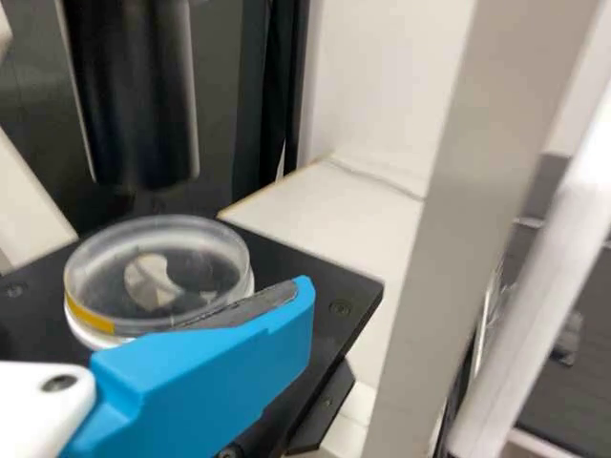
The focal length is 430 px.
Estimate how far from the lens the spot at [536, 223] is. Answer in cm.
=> 44 centimetres from the camera.
